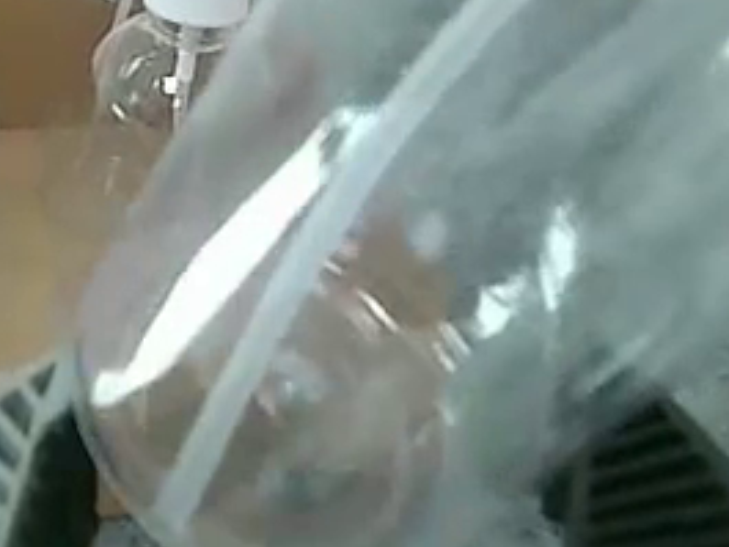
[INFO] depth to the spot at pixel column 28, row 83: 372 mm
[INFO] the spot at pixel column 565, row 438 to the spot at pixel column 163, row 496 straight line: 39 mm
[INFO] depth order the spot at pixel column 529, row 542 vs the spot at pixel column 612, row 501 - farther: the spot at pixel column 529, row 542
